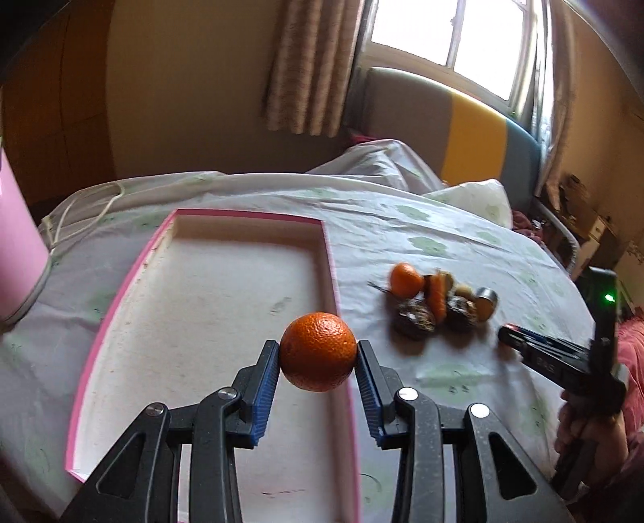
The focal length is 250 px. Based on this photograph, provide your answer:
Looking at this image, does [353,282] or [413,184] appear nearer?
[353,282]

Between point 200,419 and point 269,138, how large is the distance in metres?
1.244

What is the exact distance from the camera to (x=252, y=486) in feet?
0.368

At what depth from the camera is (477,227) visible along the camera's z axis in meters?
0.431

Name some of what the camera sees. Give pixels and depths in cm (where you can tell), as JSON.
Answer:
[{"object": "pink-edged tray", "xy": [329, 272], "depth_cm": 24.1}, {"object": "pink cylinder", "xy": [16, 248]}]

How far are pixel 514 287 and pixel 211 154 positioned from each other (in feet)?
4.434

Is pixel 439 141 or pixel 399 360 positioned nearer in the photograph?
pixel 399 360

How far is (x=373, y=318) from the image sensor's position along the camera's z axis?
0.235 metres

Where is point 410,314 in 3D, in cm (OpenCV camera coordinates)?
(8.7, 3.1, 21.6)

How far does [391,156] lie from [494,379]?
723mm

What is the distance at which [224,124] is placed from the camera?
986mm

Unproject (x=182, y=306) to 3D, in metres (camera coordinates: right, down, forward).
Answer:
(-0.122, 0.023, 0.200)

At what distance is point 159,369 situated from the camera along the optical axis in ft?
0.508

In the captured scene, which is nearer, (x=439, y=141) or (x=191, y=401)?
(x=191, y=401)

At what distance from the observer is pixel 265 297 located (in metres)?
0.227

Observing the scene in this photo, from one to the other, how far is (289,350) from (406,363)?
137 millimetres

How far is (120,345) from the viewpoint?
15.6cm

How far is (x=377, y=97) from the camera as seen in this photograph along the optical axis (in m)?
0.765
